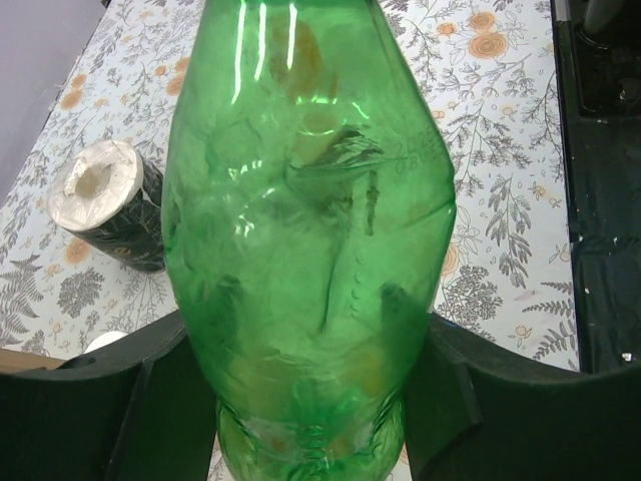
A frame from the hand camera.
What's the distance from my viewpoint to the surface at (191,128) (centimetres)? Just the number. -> 6.8
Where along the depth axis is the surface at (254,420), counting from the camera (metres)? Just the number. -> 0.081
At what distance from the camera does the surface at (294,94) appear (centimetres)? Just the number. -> 6.3
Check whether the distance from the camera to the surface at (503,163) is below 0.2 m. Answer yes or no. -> No
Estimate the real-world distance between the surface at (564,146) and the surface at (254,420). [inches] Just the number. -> 15.4
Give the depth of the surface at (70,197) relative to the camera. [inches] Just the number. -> 13.9
